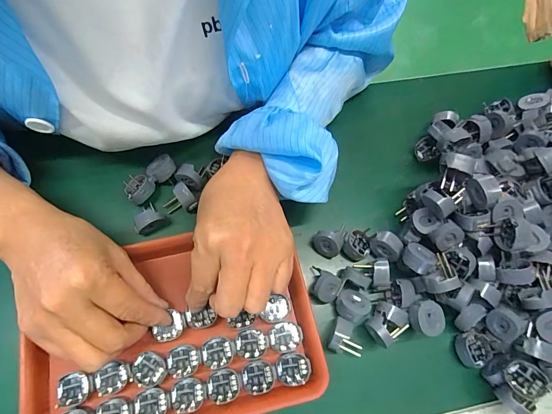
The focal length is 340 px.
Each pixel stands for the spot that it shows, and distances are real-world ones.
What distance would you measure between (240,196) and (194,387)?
163mm

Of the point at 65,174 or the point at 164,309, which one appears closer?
the point at 164,309

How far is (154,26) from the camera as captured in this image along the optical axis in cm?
24.0

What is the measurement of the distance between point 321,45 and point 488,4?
1571mm

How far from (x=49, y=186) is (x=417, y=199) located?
0.365m

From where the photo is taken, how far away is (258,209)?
274 millimetres

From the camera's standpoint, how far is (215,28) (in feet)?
0.864

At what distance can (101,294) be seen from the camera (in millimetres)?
240

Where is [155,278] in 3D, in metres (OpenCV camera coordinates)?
(-0.112, 0.066, 0.317)

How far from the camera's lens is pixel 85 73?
0.240 meters

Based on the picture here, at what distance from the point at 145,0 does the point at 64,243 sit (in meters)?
0.180

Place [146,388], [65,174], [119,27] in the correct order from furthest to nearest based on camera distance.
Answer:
[65,174] → [146,388] → [119,27]

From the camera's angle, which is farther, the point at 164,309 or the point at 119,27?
the point at 164,309

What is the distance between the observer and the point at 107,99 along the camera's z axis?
26.0 centimetres

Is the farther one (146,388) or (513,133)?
(513,133)

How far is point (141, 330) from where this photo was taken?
280 mm

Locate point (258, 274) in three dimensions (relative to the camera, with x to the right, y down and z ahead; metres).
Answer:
(-0.013, 0.050, 0.258)

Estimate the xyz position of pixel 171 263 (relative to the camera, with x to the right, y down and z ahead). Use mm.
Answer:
(-99, 53, 323)

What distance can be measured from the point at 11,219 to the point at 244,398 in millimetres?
230

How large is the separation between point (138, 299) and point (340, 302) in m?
0.172

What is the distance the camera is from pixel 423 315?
0.978ft

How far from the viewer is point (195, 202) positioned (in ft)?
1.098

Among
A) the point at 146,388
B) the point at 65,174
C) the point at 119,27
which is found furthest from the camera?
the point at 65,174
